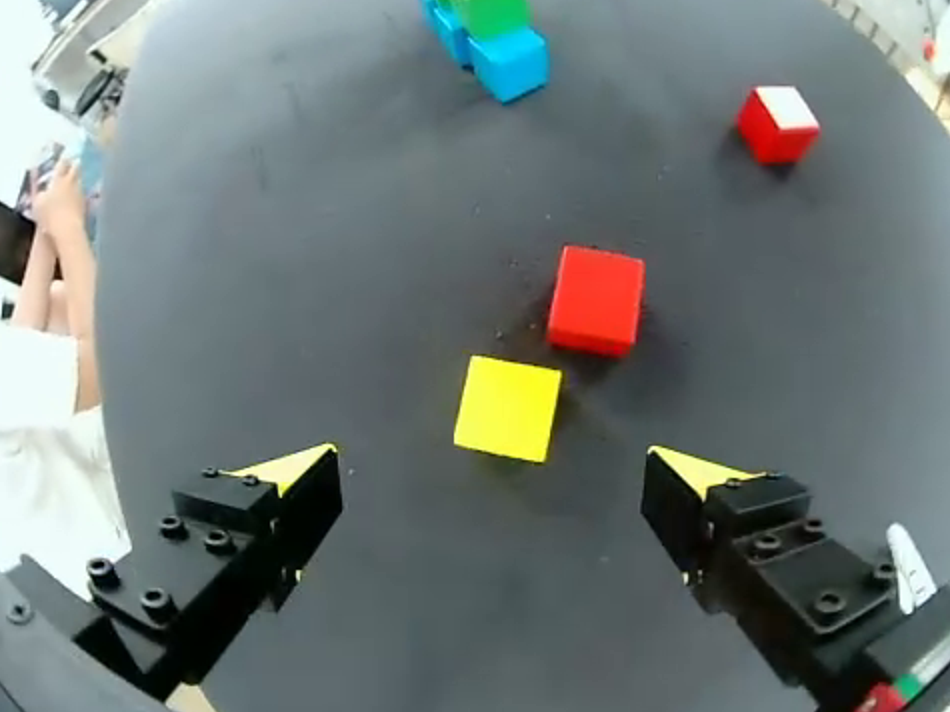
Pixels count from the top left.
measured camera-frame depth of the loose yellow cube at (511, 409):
13.3 cm
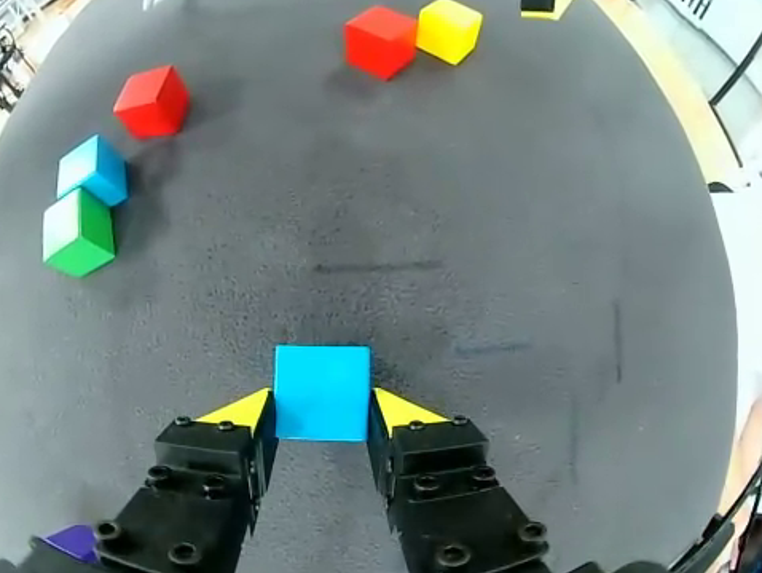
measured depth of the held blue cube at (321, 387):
9.6 cm
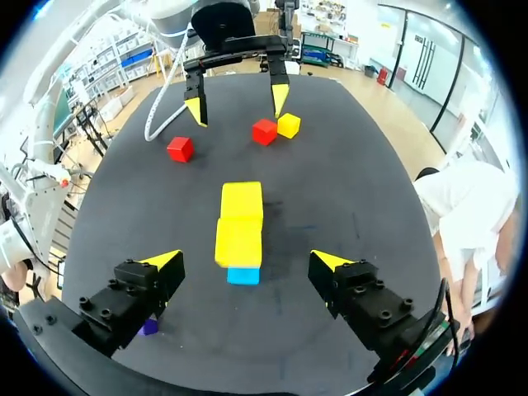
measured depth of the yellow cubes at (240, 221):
11.9 cm
